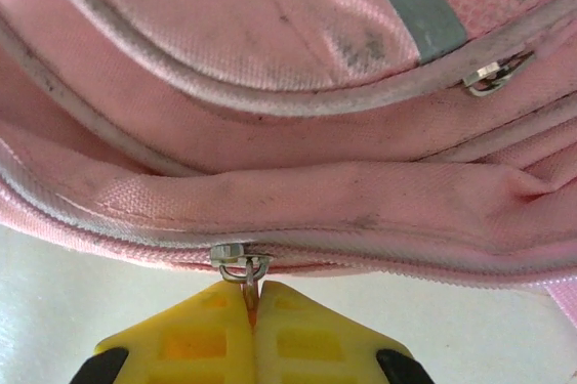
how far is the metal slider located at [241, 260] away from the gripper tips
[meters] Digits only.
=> 0.015
